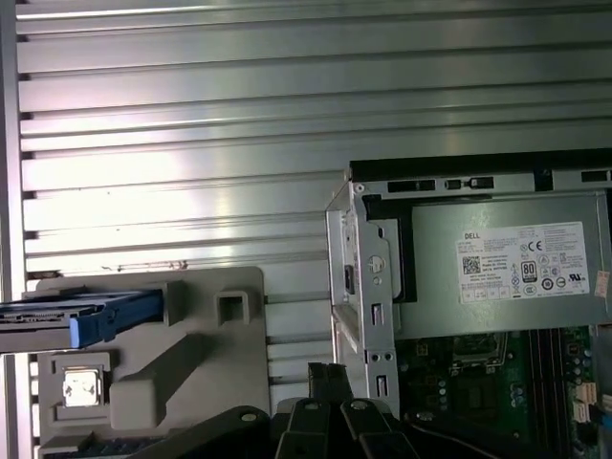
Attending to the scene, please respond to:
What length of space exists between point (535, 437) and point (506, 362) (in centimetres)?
7.4

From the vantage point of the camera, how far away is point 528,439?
0.354m

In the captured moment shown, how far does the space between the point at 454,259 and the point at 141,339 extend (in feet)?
0.967

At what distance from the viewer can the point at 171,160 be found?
1.232 ft

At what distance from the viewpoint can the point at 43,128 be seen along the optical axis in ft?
1.224

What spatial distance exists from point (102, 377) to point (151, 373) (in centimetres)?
14.8

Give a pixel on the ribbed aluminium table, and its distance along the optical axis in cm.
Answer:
(192,115), 37.8 cm

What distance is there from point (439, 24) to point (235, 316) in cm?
36.0

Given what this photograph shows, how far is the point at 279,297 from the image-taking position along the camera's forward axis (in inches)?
14.66

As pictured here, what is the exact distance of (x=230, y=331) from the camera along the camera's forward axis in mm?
365

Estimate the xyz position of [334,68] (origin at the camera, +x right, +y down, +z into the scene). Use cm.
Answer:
(2.9, -16.9, 38.4)

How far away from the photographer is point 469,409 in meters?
0.353

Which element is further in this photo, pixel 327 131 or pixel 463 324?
pixel 327 131

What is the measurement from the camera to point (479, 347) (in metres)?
0.351

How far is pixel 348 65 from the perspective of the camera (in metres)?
0.385

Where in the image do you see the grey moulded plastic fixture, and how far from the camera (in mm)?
[192, 363], 338 mm

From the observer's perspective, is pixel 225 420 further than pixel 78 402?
No

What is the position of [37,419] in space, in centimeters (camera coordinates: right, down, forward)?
(-25.8, 17.8, 36.0)

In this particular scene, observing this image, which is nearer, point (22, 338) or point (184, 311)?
point (22, 338)
